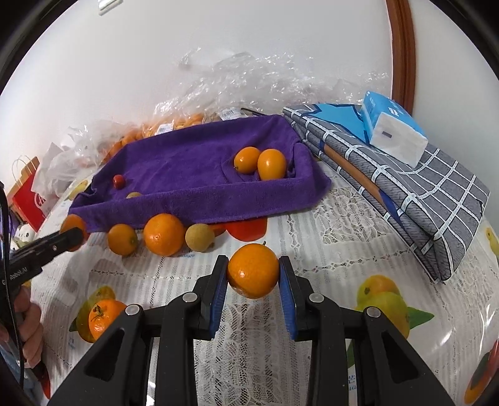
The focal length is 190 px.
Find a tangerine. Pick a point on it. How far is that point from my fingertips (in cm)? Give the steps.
Where the fingertips would meet: at (254, 265), depth ≈ 12.9 cm
Tangerine: at (253, 270), depth ≈ 10.0 cm
Ahead = object depth − fingertip depth = 10.0 − 12.9 = -2.9 cm
Right of the fingertips ≈ -0.1 cm
Down from the fingertips ≈ -0.5 cm
Straight-line distance = √(ahead² + right² + down²) = √((-2.9)² + (-0.1)² + (-0.5)²) = 2.9 cm
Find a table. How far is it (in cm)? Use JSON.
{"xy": [327, 219], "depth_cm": 17.4}
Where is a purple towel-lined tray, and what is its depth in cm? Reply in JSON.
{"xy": [193, 200], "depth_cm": 17.0}
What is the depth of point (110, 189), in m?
0.261
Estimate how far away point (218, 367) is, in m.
0.092
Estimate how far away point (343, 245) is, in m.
0.151
